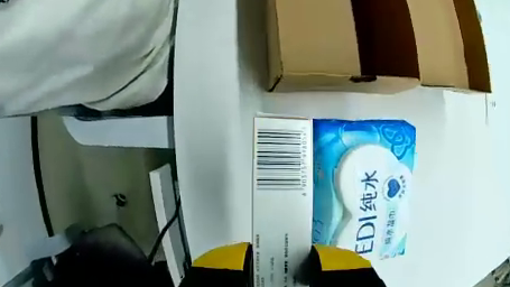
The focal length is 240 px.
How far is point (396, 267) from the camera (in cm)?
32.5
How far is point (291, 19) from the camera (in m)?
0.28
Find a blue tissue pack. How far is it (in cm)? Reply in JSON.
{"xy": [367, 185], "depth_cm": 17.3}
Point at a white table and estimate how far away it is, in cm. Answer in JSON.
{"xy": [221, 135], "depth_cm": 27.5}
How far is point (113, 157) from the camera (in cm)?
90.9
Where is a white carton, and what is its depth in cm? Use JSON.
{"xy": [281, 202], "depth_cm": 10.3}
